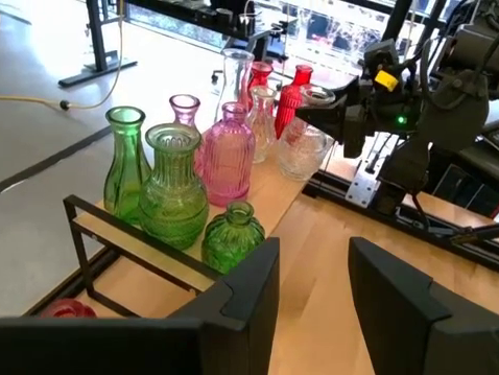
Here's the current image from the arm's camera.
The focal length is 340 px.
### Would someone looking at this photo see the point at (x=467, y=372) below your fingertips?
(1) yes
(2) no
1

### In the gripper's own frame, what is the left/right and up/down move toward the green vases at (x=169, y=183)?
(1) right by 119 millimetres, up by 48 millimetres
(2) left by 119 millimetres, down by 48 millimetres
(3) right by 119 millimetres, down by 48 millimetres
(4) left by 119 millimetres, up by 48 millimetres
2

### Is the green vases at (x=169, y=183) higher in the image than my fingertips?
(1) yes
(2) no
1

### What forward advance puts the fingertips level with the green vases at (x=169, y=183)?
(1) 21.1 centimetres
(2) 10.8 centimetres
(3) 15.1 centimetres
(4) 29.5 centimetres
1

